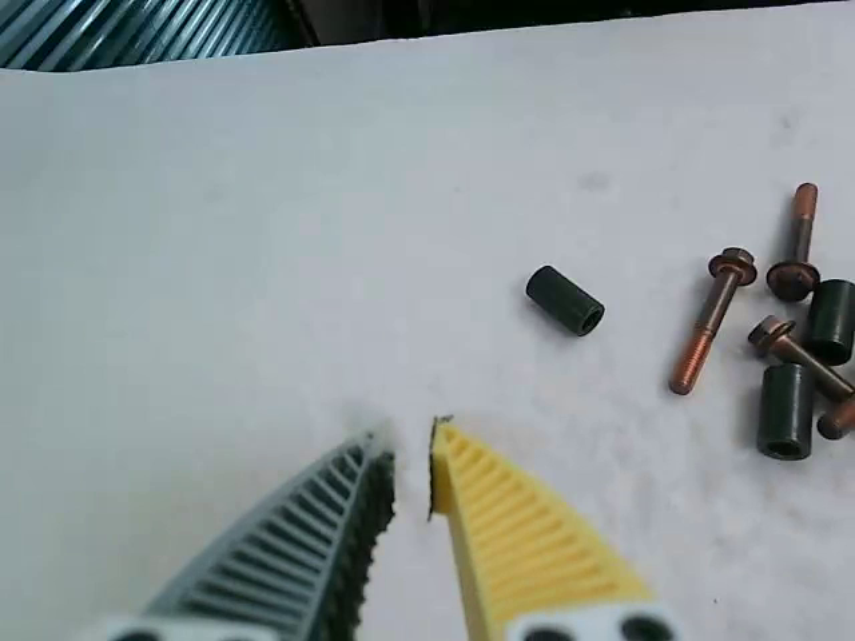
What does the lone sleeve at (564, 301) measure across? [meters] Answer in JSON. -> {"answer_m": 0.020}
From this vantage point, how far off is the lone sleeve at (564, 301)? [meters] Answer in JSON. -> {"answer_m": 0.281}
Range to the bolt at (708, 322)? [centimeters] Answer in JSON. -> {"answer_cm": 26.9}
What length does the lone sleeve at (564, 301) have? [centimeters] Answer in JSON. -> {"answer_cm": 3.9}
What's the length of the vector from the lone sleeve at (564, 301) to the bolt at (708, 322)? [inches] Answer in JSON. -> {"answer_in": 2.5}
